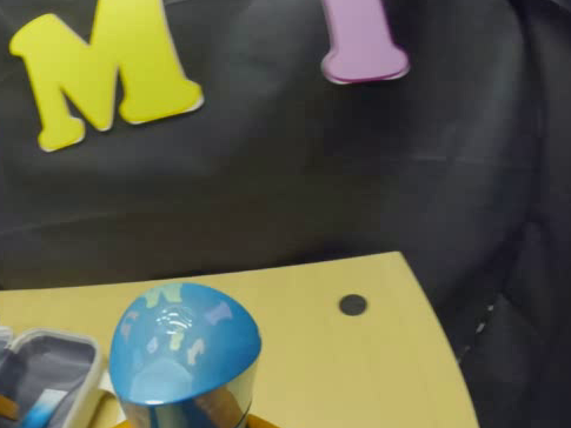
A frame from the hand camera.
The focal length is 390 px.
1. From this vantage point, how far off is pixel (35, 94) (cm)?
Approx. 64cm.
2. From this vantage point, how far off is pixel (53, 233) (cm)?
Approx. 78cm.
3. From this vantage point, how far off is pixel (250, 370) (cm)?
Approx. 8cm.
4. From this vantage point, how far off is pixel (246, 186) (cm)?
Approx. 72cm.
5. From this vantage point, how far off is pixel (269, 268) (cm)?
Approx. 80cm.
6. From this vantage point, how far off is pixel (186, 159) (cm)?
Approx. 69cm.
